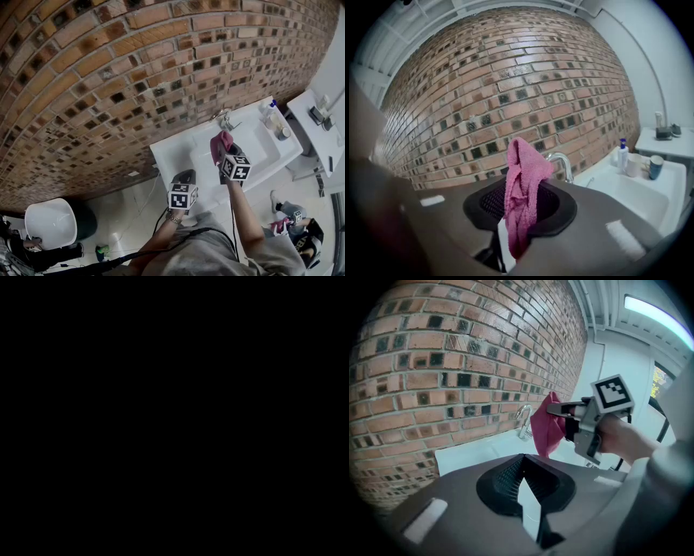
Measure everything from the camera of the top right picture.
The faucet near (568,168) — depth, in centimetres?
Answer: The distance from the camera to the faucet near (568,168) is 28.0 cm.
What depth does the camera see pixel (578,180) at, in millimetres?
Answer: Measured from the camera, pixel (578,180) is 345 mm away.
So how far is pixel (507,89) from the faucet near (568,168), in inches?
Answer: In the real scene, pixel (507,89) and the faucet near (568,168) are separated by 15.9 in, point to point.
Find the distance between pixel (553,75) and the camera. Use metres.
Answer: Along the camera's viewing axis, pixel (553,75) is 0.322 m out.
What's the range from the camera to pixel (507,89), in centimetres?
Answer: The estimated depth of pixel (507,89) from the camera is 31.2 cm.
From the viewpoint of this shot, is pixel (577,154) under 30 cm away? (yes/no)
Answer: No
